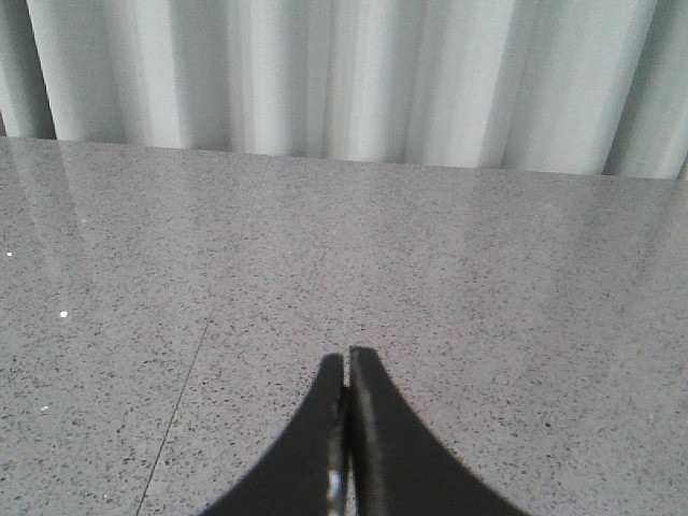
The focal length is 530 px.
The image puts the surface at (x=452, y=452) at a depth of 32.2 cm.
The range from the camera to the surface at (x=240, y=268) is 47.3 cm.
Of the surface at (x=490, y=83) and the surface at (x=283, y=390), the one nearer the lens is the surface at (x=283, y=390).
